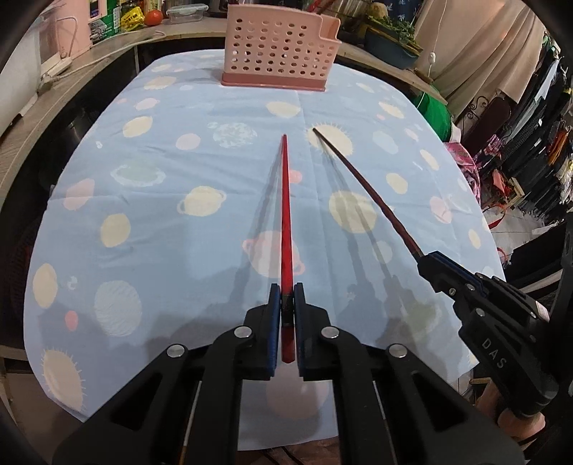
- the point at (396, 76) vs the blue planet-print tablecloth seen at (161, 214) farther: the point at (396, 76)
- spatial distance the point at (396, 76) to the blue planet-print tablecloth seen at (161, 214): 77.1 centimetres
- straight-line distance the point at (339, 338) to the point at (359, 221): 15.9 centimetres
- the point at (333, 155) depth value: 24.7 centimetres
- nearer item, the point at (146, 131) vs the point at (205, 406): the point at (205, 406)
